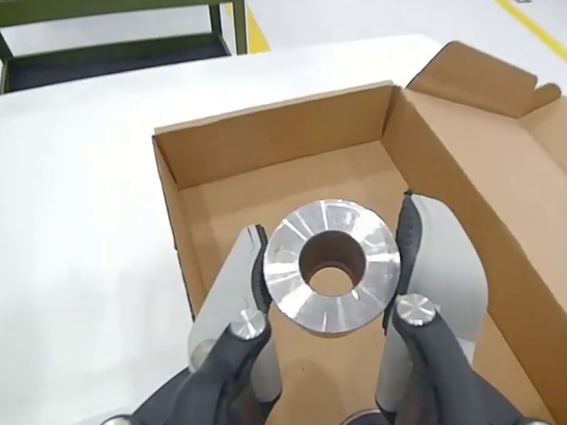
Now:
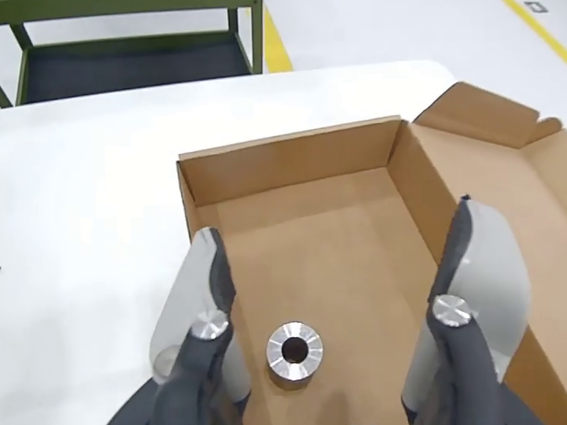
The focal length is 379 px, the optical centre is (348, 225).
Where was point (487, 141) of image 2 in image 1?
[484, 109]
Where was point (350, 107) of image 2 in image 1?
[338, 83]
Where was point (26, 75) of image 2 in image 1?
[6, 85]
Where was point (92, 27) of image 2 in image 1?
[73, 37]
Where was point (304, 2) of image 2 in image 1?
[287, 3]
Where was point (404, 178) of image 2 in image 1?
[400, 149]
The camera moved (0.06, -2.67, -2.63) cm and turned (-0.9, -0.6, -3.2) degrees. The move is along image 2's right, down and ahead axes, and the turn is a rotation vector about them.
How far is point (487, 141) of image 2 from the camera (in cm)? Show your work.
Same point in image 1: (484, 109)
Lens distortion: small
Corrected for the turn = (484, 109) rotated by (0.9, 0.6, 3.2) degrees = (496, 110)
Parallax in y = 110 - 141 = -31 px
Pixels from centre = 110 - 225 = -115 px
Depth = (focal length × move down - pixels from centre × move ahead) / parallax = (379 × (-2.67) - (-115) × (-2.63)) / (-31) = (-1011.93 - 302.45) / (-31) = -1314.38 / (-31) = 42.4 cm
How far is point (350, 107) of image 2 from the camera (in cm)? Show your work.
Same point in image 1: (338, 83)
Lens distortion: small
Corrected for the turn = (338, 83) rotated by (0.9, 0.6, 3.2) degrees = (350, 76)
Parallax in y = 76 - 107 = -31 px
Pixels from centre = 76 - 225 = -149 px
Depth = (focal length × move down - pixels from centre × move ahead) / parallax = (379 × (-2.67) - (-149) × (-2.63)) / (-31) = (-1011.93 - 391.87) / (-31) = -1403.8 / (-31) = 45.3 cm
